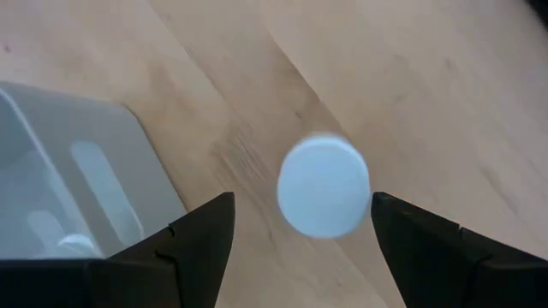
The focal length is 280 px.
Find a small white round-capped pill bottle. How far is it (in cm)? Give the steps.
Pixel: (324, 185)
Edges: (277, 185), (369, 185)
Apparent span = 369 - 277 = 92 px
Physical span: about 3.8 cm
Depth = focal length * physical span / apparent span = 280 * 3.8 / 92 = 11.6 cm
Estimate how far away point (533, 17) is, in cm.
14.2
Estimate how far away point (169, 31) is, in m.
0.176
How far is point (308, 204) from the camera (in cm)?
11.6
